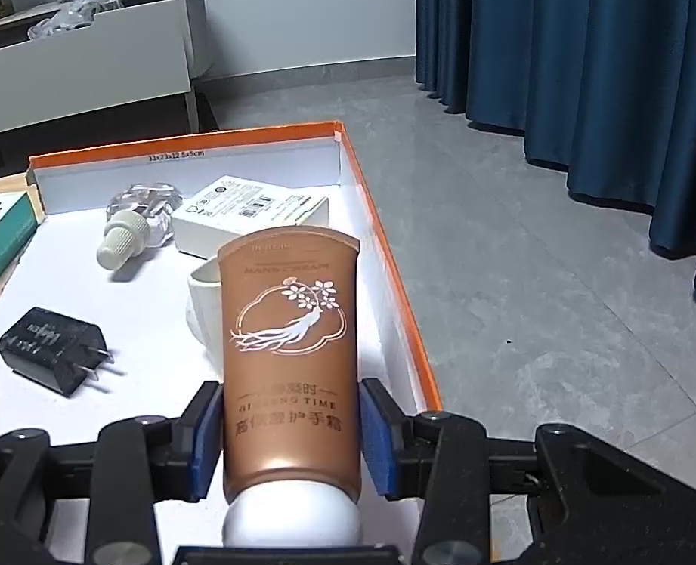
farther from camera: the surface at (443,478) or the surface at (322,105)?
(a) the surface at (322,105)
(b) the surface at (443,478)

(a) the surface at (322,105)

farther from camera: the surface at (561,296) or the surface at (221,94)?
(a) the surface at (561,296)
(b) the surface at (221,94)

(b) the surface at (221,94)

farther from camera: the surface at (402,260) or the surface at (113,267)?
(a) the surface at (402,260)
(b) the surface at (113,267)

(a) the surface at (402,260)

Camera-to-surface at (292,140) range?
(a) 37 cm
(b) 18 cm
(c) 78 cm
(d) 8 cm

(a) 37 cm

Estimate the real-world distance between the surface at (443,478) and the surface at (292,140).
(a) 13 cm
(b) 51 cm
(c) 32 cm
(d) 20 cm

(c) 32 cm

what is distance between the surface at (322,105) and the surface at (113,267)
(a) 260 cm
(b) 144 cm

(b) 144 cm

The surface at (221,94) from the surface at (561,296), distance?
(a) 228 cm
(b) 129 cm

(b) 129 cm

